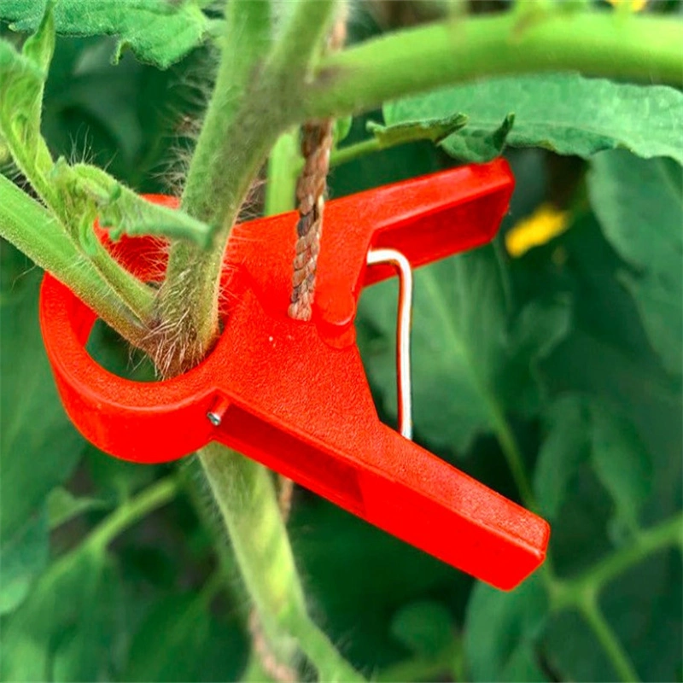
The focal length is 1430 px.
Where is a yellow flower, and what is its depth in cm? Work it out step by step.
Pixel: (536, 230)
Endpoints: (506, 248), (565, 211)
Span in the image = sqrt((565 - 506)^2 + (248 - 211)^2) = 70 px
True span ≈ 1.4 cm
Distance from the camera = focal length * true span / span in the image = 1430 * 1.4 / 70 = 28.6 cm
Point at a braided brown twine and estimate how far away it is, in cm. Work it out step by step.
Pixel: (312, 199)
Endpoints: (296, 319), (340, 20)
Span in the image = sqrt((340 - 296)^2 + (319 - 20)^2) = 302 px
True span ≈ 3.0 cm
Distance from the camera = focal length * true span / span in the image = 1430 * 3.0 / 302 = 14.2 cm
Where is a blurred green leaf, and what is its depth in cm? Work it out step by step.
Pixel: (462, 347)
Endpoints: (361, 323), (537, 361)
Span in the image = sqrt((537 - 361)^2 + (361 - 323)^2) = 180 px
True span ≈ 2.8 cm
Distance from the camera = focal length * true span / span in the image = 1430 * 2.8 / 180 = 22.2 cm
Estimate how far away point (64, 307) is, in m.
0.15
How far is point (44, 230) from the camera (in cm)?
13.7
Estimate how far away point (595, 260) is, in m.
0.25
